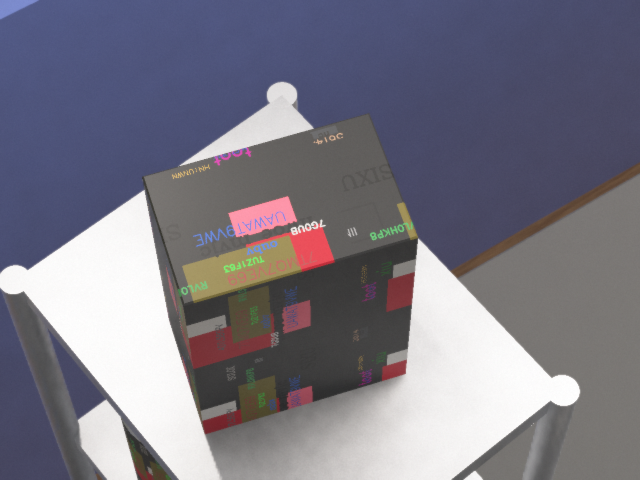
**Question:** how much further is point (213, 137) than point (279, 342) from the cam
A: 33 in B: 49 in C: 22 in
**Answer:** A

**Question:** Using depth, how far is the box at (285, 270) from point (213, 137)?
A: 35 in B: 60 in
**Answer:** A

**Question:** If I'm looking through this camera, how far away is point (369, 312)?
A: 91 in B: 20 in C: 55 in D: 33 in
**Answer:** D

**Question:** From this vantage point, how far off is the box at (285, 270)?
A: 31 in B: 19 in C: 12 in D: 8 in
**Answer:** A

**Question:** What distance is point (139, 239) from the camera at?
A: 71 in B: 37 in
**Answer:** B

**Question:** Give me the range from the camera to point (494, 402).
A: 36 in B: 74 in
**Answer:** A

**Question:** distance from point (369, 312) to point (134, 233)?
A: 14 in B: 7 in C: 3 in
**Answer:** B

